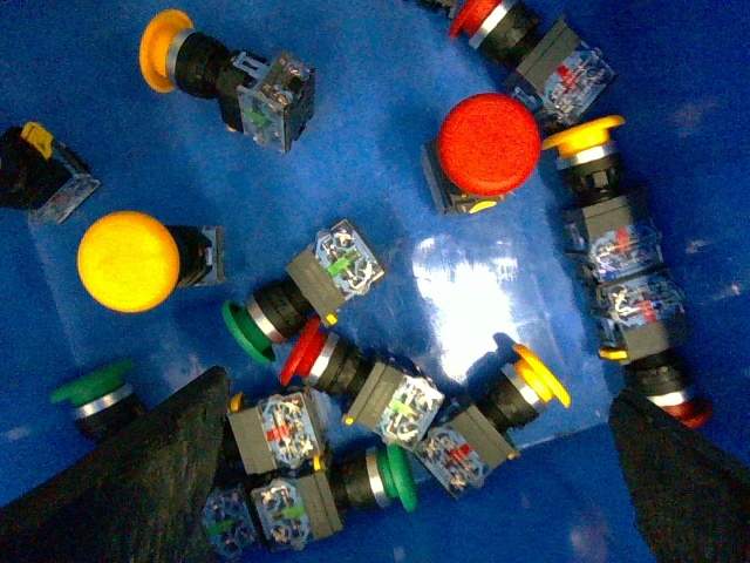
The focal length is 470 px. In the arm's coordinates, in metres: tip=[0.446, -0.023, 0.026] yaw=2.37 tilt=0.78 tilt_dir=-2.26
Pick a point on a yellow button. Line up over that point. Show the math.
Yellow button: pixel (127, 262)
Where the gripper would land: (410, 399)
Offset right in the picture ≈ -0.105 m
Offset up in the picture ≈ 0.047 m
Picture right, in the arm's axes = (cos(yaw), sin(yaw)) = (cos(2.37), sin(2.37)) = (-0.717, 0.697)
Picture up, in the arm's axes = (-sin(yaw), cos(yaw)) = (-0.697, -0.717)
Move = offset right × picture right + offset up × picture up = -0.105 × (-0.717, 0.697) + 0.047 × (-0.697, -0.717) = (0.043, -0.107) m
Target = tip + move = (0.446, -0.023) + (0.043, -0.107) = (0.489, -0.130) m
Length of the move = √(0.043² + (-0.107)²) = 0.115 m
Lined up before the move (within 0.02 m)? 0.115 ≥ 0.02, so no
